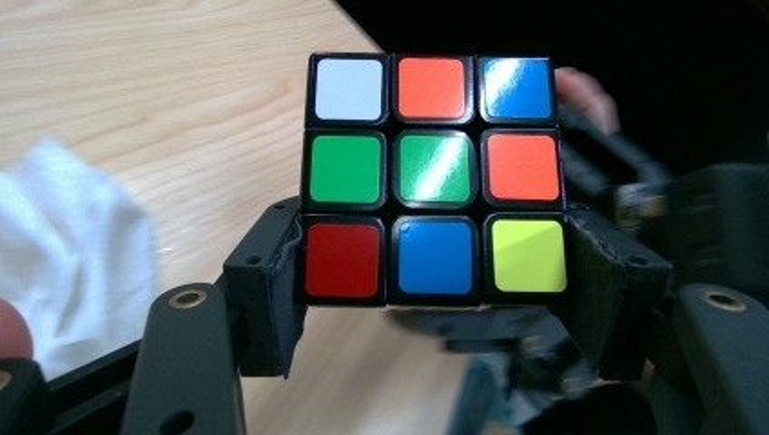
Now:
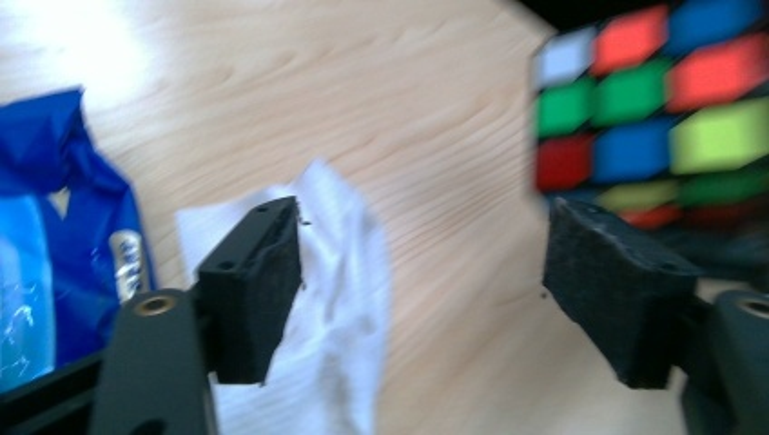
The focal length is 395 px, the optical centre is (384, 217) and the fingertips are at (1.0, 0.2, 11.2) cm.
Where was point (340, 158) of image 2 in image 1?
[98, 137]
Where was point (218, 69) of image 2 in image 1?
out of view
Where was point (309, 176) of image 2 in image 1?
[38, 160]
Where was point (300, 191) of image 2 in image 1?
[25, 176]
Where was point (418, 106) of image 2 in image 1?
[207, 85]
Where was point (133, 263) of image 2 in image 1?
out of view
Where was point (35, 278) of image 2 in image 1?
out of view
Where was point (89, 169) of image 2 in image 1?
out of view
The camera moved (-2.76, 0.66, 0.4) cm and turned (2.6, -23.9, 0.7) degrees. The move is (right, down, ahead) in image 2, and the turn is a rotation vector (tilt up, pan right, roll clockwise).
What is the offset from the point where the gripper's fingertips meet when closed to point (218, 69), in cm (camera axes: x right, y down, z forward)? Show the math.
Same point in image 1: out of view, so can't triangulate
Depth by eye ≈ 25.5 cm
Right of the camera = (x - centre x) * depth / focal length = (218 - 384) * 25.5 / 395 = -10.7 cm
Down from the camera = (y - centre y) * depth / focal length = (69 - 217) * 25.5 / 395 = -9.6 cm
From the fingertips = (right, down, depth) - fingertips = (-10.7, -9.6, 25.5) - (1.0, 0.2, 11.2) = (-11.7, -9.8, 14.3) cm
Between the fingers? no
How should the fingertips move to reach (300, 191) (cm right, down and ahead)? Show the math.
Same point in image 1: (25, 176)
Lens distortion: small
Without the rotation = (25, 176) rotated by (-2.6, 23.9, -0.7) degrees = (253, 204)
Disparity in x = 253 - 300 = -47 px
Pixels from centre = 253 - 384 = -131 px
Depth = (focal length * move right - pixels from centre * move ahead) / disparity = (395 * (-2.76) - (-131) * 0.4) / (-47) = (-1090.2 - (-52.4)) / (-47) = -1037.8 / (-47) = 22.1 cm
Right of the camera = (x - centre x) * depth / focal length = (300 - 384) * 22.1 / 395 = -4.7 cm
Down from the camera = (y - centre y) * depth / focal length = (191 - 217) * 22.1 / 395 = -1.5 cm
From the fingertips = (right, down, depth) - fingertips = (-4.7, -1.5, 22.1) - (1.0, 0.2, 11.2) = (-5.7, -1.7, 10.9) cm
Between the fingers? no
